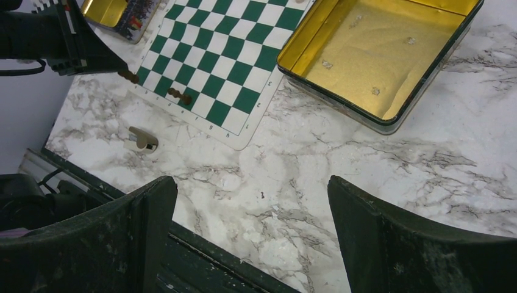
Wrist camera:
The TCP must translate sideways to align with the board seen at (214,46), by 7.6 centimetres to the left.
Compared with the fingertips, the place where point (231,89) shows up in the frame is higher.
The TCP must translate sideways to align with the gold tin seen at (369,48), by 15.1 centimetres to the right.
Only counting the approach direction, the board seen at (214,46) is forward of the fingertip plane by 36.2 centimetres.
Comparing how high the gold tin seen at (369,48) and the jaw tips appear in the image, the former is higher.
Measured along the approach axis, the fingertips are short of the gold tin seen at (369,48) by 24.5 centimetres.
